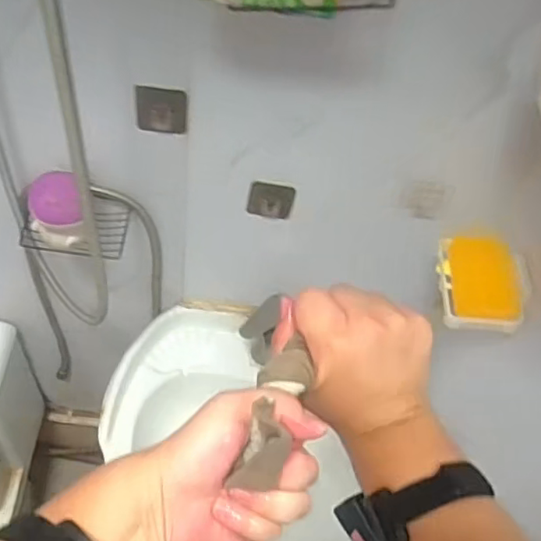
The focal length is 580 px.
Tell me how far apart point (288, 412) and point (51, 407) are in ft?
3.721

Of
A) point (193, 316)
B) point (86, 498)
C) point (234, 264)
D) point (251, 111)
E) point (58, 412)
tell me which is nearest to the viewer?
point (86, 498)

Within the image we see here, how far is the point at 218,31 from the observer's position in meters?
0.607

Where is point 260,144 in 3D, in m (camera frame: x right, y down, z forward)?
(-0.014, -0.148, 0.709)

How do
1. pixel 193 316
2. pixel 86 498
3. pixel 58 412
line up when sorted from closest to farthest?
pixel 86 498 < pixel 193 316 < pixel 58 412

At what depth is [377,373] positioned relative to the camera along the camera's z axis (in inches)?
15.11

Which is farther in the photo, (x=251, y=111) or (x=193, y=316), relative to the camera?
(x=193, y=316)

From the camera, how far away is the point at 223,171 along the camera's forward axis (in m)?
0.736

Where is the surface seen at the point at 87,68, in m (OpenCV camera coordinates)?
(-0.195, -0.213, 0.622)

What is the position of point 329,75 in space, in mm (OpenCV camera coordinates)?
(60, -204, 647)

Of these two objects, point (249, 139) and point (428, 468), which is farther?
point (249, 139)

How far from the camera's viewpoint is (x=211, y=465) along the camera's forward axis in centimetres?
31.9

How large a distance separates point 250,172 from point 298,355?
0.393m

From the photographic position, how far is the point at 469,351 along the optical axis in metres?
0.708

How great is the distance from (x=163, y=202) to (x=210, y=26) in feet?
0.807

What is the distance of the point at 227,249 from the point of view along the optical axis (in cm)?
84.1

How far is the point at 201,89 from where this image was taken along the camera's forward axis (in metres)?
0.654

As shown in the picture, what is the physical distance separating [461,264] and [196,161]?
0.340 m

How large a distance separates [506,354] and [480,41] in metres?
0.328

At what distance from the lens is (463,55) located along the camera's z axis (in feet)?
1.965

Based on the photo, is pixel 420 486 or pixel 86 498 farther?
pixel 420 486

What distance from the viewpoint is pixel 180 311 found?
956mm

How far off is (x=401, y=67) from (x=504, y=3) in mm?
104
